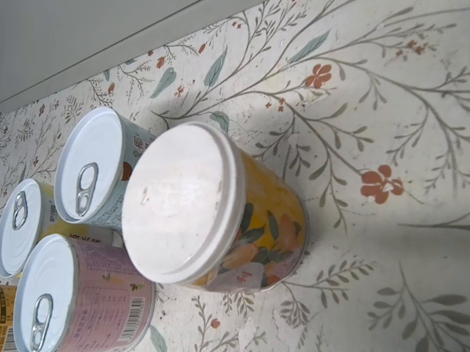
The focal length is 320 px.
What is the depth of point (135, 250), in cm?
13.6
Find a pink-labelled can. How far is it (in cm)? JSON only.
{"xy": [86, 297], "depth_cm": 18.6}
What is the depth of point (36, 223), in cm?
22.8
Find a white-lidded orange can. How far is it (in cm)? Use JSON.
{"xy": [208, 205], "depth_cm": 11.5}
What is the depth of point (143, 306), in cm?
21.9
